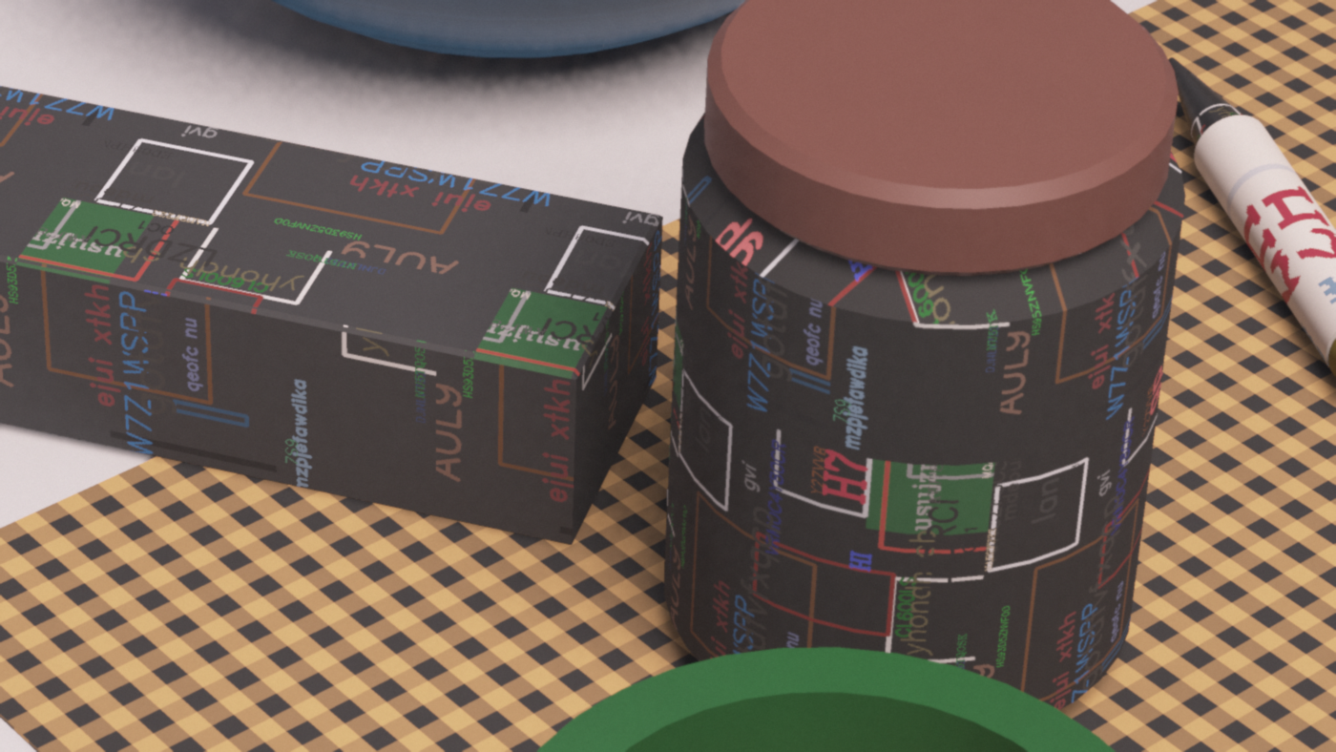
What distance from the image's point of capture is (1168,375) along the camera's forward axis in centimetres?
74.3

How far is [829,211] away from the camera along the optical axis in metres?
0.603

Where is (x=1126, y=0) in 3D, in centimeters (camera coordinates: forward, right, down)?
(84.6, 9.2, -7.5)

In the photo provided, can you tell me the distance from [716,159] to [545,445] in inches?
3.26

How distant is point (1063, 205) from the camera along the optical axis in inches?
23.69

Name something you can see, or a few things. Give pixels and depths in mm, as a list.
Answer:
- jar (922, 333): 607 mm

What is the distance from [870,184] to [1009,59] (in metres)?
0.040

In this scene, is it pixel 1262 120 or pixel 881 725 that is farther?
pixel 1262 120

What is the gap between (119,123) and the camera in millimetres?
731

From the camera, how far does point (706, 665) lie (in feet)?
1.975

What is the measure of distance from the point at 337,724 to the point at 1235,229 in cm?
21.3

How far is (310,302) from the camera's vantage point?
2.267 feet

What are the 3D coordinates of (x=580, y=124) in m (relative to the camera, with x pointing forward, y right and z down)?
(0.802, -0.017, -0.048)

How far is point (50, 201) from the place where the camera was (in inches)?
28.01

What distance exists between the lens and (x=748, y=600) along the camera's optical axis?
2.130 feet

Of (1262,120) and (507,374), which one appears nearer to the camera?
(507,374)

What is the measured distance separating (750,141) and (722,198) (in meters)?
0.017
